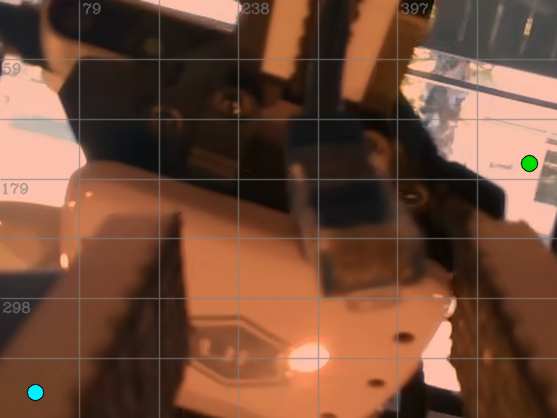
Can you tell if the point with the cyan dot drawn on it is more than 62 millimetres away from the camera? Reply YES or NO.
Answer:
YES.
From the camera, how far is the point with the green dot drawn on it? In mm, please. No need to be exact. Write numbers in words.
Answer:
Two thousand three hundred fifty-eight millimetres.
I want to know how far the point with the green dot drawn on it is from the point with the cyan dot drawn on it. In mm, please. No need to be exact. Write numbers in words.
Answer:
Two thousand four hundred three millimetres.
